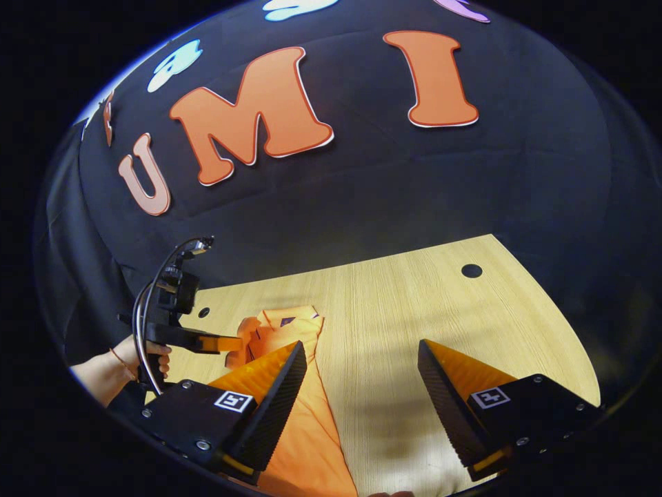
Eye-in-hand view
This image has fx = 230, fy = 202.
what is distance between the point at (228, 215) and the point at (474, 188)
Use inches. 25.3
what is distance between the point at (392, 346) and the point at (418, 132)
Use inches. 18.9
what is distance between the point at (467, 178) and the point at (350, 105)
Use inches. 12.7
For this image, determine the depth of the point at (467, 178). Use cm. 42.5
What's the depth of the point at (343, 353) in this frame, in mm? 388
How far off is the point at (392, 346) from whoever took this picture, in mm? 363
